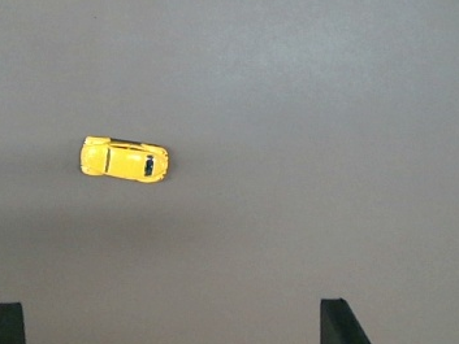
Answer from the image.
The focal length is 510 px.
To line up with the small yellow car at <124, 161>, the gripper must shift left.
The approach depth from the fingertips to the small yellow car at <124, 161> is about 421 mm.
